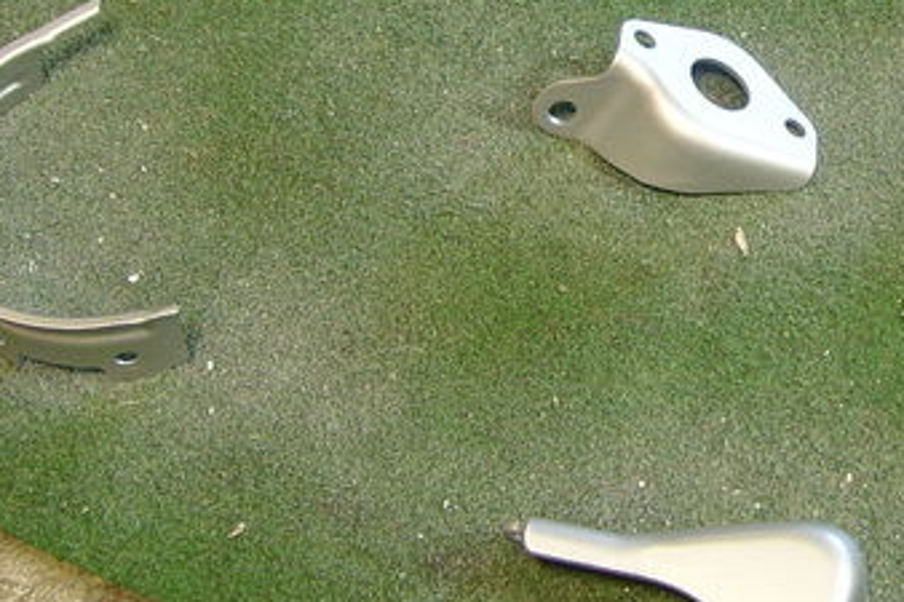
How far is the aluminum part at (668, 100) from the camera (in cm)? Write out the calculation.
Opposite edges: (533, 103), (818, 165)
Real size: about 11.5 cm
Size in the image = sqrt((818 - 533)^2 + (165 - 103)^2) = 292 px
Focal length: about 2720 px
Depth = focal length * real size / size in the image = 2720 * 11.5 / 292 = 107.1 cm
